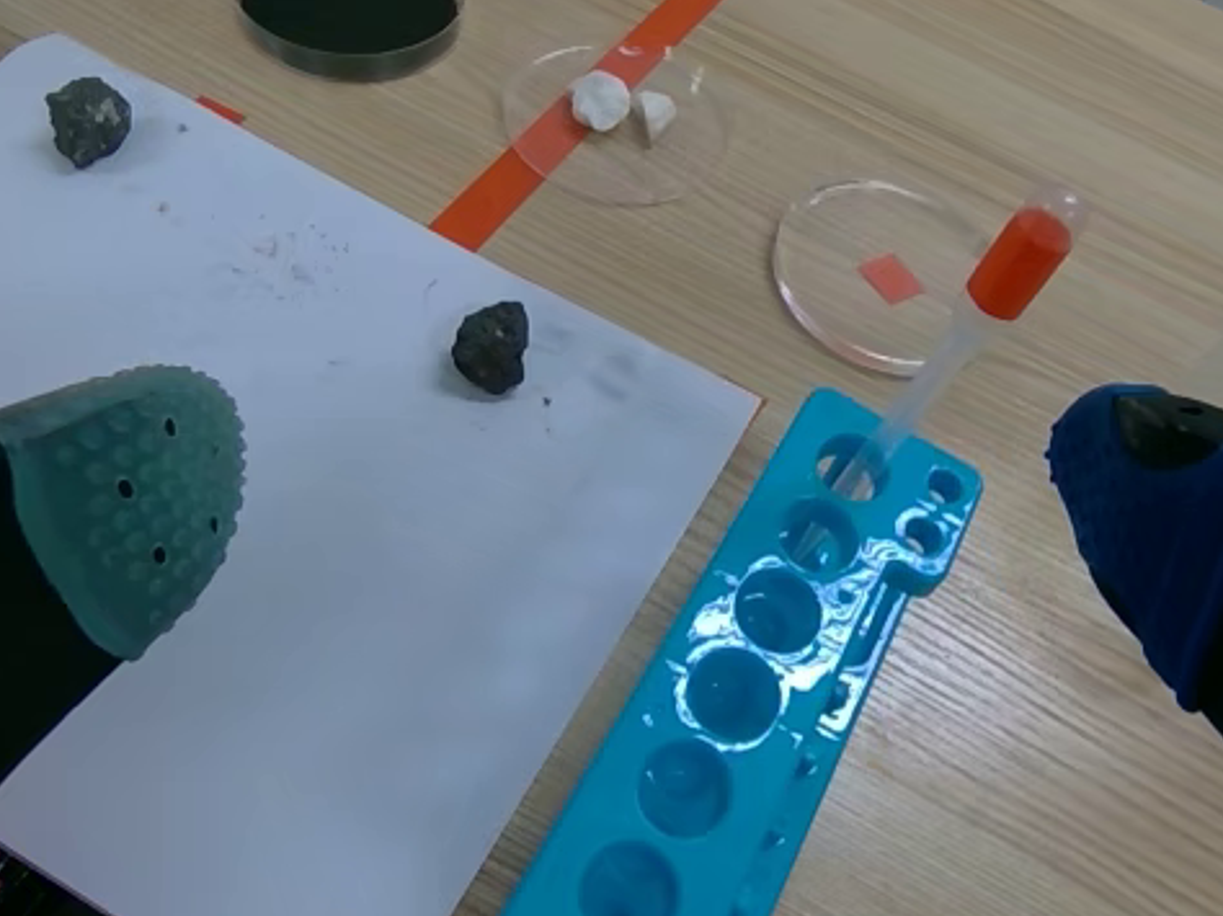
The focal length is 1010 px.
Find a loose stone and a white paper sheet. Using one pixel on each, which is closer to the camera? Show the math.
Loose stone: at (83, 117), depth: about 33.2 cm
White paper sheet: at (292, 450), depth: about 30.2 cm
Compare the depths: 30.2 < 33.2
Closer to the camera: white paper sheet
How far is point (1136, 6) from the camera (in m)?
0.538
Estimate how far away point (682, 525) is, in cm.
31.5
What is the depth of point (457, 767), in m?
0.262
